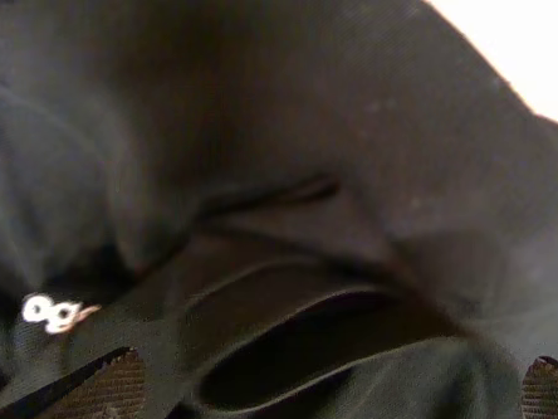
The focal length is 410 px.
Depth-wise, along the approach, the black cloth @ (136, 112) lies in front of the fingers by 2 in.
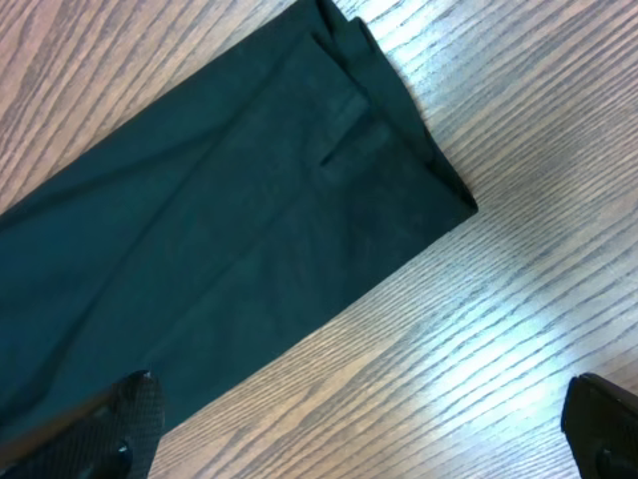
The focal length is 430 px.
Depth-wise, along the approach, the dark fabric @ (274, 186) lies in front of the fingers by 7 in.
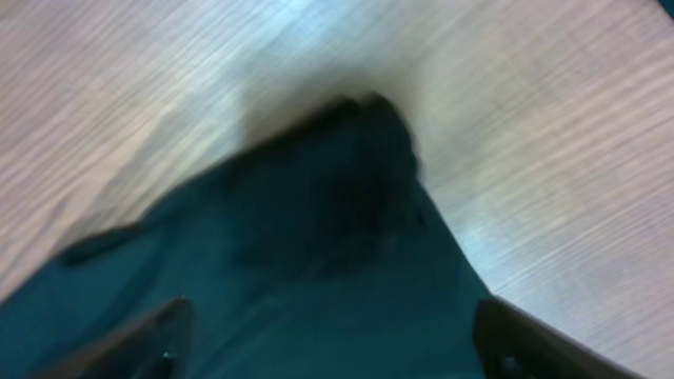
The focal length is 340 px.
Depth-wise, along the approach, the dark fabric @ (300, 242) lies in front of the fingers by 4 in.
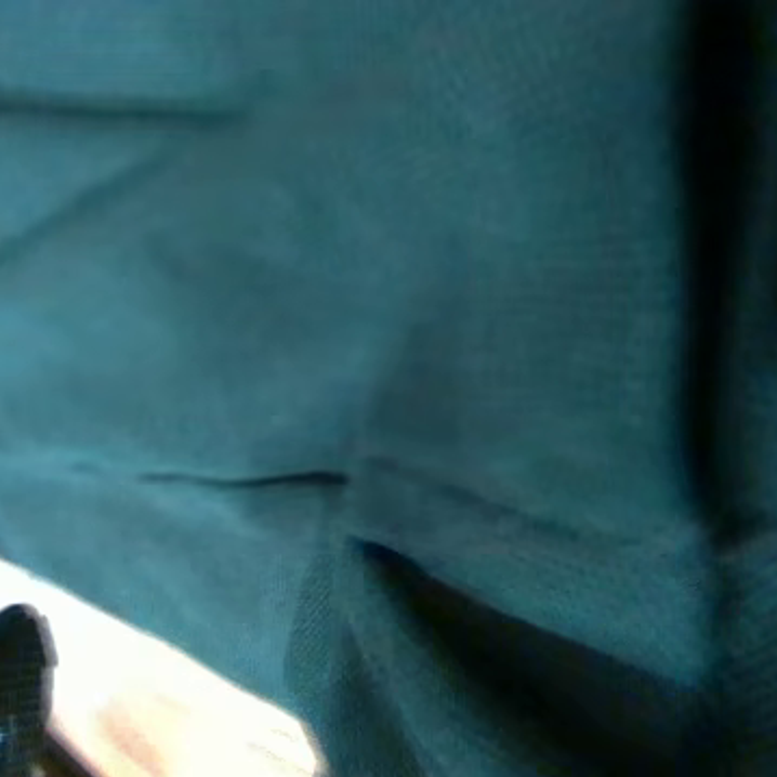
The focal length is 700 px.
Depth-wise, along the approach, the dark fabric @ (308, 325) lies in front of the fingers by 1 in.
